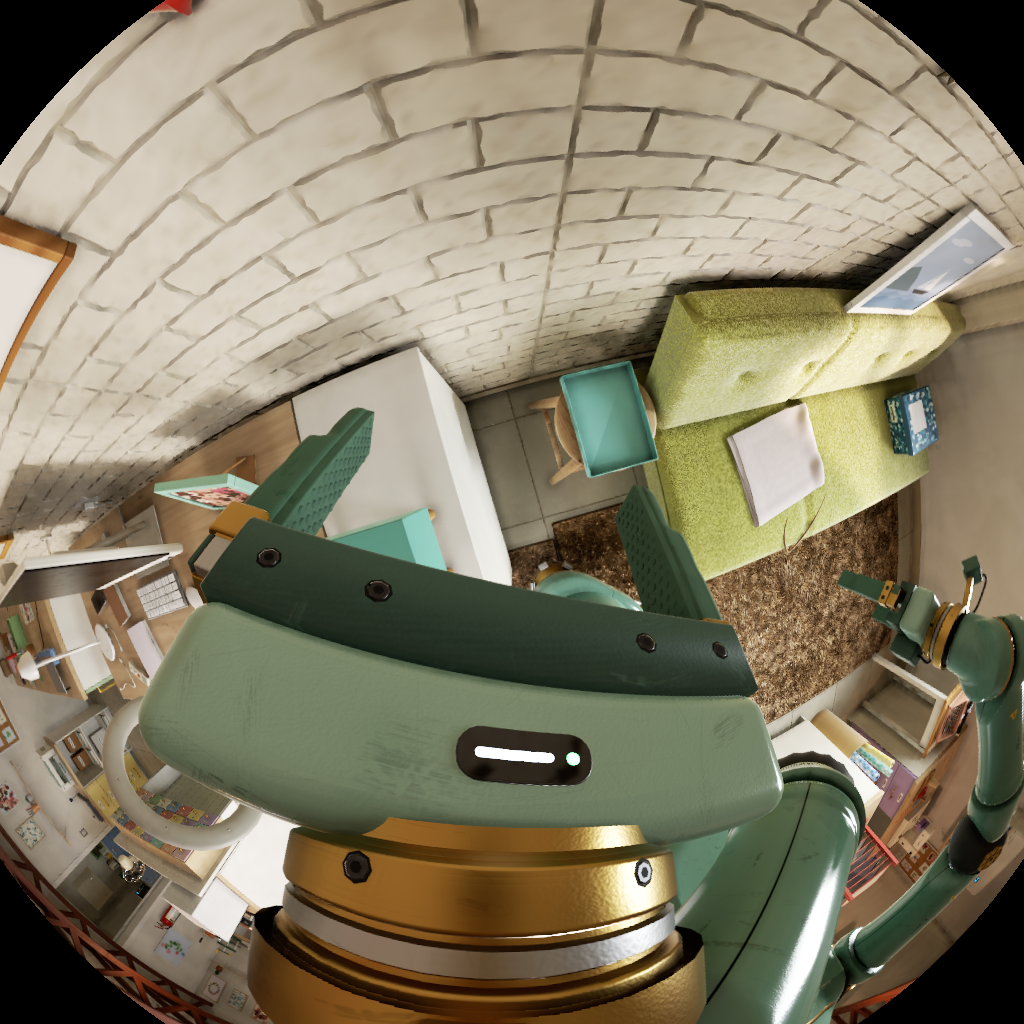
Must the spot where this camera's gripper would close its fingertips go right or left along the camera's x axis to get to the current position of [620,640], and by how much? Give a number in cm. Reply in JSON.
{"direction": "right", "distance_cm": 2.4}

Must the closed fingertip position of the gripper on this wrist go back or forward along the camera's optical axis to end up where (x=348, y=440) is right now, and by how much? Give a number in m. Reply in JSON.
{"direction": "back", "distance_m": 0.037}

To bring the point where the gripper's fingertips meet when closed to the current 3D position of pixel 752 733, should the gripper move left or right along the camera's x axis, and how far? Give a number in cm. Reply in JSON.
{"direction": "right", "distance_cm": 5.0}

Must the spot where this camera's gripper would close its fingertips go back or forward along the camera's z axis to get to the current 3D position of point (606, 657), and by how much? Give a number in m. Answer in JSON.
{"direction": "back", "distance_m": 0.091}

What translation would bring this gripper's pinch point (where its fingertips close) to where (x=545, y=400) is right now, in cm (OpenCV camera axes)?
(11.4, -34.9, 103.7)

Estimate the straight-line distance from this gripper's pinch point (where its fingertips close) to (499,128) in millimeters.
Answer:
333

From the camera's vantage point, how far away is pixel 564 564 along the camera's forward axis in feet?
4.396

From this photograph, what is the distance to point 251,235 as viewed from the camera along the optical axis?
233 millimetres

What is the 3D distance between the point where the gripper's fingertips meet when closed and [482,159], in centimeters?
34.3

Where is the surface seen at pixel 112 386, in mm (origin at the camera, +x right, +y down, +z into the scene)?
(-596, -187, 300)

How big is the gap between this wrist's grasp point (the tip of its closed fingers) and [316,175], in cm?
33.1

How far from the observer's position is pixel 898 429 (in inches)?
38.23

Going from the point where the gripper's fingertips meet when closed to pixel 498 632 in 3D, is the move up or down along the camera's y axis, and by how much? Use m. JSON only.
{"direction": "down", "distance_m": 0.038}

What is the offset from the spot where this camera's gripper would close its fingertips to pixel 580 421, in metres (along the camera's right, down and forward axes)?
(0.189, -0.226, 0.823)

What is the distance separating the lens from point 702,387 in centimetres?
81.8

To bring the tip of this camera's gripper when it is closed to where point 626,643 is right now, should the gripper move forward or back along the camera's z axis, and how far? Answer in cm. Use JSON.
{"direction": "back", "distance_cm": 8.7}

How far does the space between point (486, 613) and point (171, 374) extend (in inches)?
26.27

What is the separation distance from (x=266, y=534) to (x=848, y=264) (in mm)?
1206

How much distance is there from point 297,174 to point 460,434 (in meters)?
0.835

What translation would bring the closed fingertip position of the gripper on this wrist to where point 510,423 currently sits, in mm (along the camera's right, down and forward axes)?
(-2, -325, 1268)
